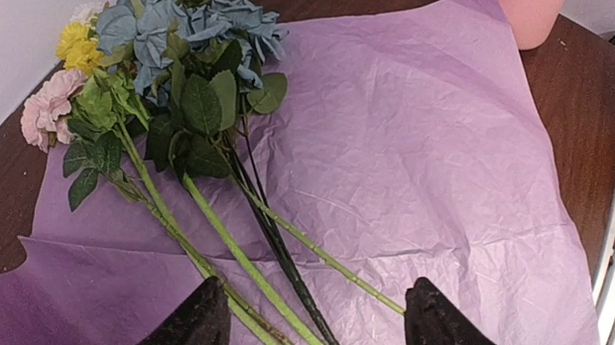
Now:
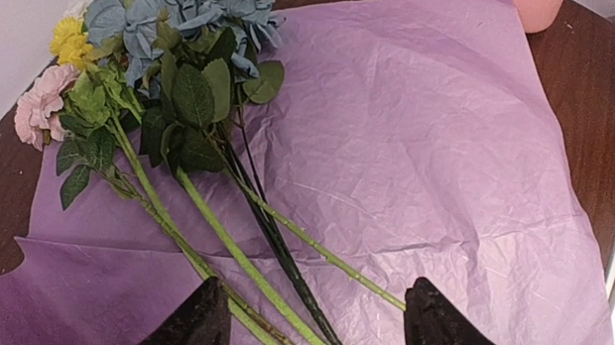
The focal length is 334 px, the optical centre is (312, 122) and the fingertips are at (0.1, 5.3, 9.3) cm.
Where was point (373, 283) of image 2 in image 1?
[370, 285]
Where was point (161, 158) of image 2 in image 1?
[167, 163]
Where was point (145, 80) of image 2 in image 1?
[153, 88]
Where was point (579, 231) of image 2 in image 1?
[567, 240]
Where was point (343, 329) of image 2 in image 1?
[340, 330]
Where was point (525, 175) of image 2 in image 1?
[515, 186]
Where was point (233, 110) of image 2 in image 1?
[238, 119]
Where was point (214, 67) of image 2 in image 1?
[222, 78]
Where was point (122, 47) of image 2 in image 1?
[132, 55]
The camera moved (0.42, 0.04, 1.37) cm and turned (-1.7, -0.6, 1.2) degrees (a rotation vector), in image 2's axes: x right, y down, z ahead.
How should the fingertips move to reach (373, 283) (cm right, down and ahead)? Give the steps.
Match in image 1: (370, 285)
Lens distortion: too large to triangulate
Depth ≈ 21.4 cm
Right of the camera ≈ 4.3 cm
Down from the camera ≈ 11.3 cm
From the fingertips = (right, down, depth) - fingertips = (4.3, 11.3, 21.4) - (0.1, 5.3, 9.3) = (4.2, 6.0, 12.1) cm
If I closed now, would that point be between the fingertips? no
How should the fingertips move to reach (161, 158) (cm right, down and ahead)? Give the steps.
Match in image 1: (167, 163)
Lens distortion: too large to triangulate
Depth ≈ 25.8 cm
Right of the camera ≈ -12.7 cm
Down from the camera ≈ 2.9 cm
From the fingertips = (right, down, depth) - fingertips = (-12.7, 2.9, 25.8) - (0.1, 5.3, 9.3) = (-12.8, -2.4, 16.5) cm
If I closed now, would that point be between the fingertips? no
